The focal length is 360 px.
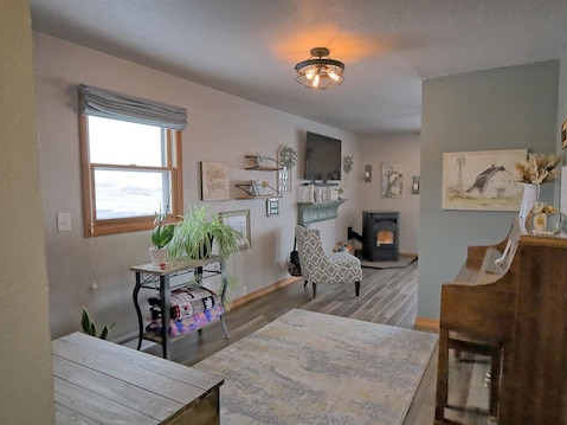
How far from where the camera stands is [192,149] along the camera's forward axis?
3.73 metres

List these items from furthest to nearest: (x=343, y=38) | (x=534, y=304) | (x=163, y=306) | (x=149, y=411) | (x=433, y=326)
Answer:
1. (x=433, y=326)
2. (x=163, y=306)
3. (x=343, y=38)
4. (x=534, y=304)
5. (x=149, y=411)

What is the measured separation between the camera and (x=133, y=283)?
129 inches

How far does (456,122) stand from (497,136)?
388 millimetres

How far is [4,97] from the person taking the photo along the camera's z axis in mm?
659

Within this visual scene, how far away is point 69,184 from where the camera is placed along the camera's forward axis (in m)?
2.80

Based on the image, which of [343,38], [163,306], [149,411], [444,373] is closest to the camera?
[149,411]

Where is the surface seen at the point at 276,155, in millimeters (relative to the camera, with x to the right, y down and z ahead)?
(-82, -767, 4938)

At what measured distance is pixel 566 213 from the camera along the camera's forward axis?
2.06m

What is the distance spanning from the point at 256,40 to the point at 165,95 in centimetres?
122

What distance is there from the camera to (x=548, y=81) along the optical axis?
286cm

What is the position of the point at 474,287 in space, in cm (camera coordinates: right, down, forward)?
(103, 40, 187)

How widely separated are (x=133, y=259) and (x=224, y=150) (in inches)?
60.0

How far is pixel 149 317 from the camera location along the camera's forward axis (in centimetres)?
316

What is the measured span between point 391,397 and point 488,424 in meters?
0.58

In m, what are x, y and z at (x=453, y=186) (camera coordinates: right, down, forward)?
(1.63, -0.25, 3.33)

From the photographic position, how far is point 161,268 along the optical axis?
2983 mm

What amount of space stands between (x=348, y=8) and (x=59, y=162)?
7.31 ft

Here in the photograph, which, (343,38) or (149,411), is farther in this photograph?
(343,38)

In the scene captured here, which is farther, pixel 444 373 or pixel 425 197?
pixel 425 197

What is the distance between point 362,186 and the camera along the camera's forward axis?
746 cm

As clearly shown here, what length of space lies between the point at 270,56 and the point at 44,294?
260 centimetres

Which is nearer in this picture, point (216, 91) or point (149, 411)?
point (149, 411)
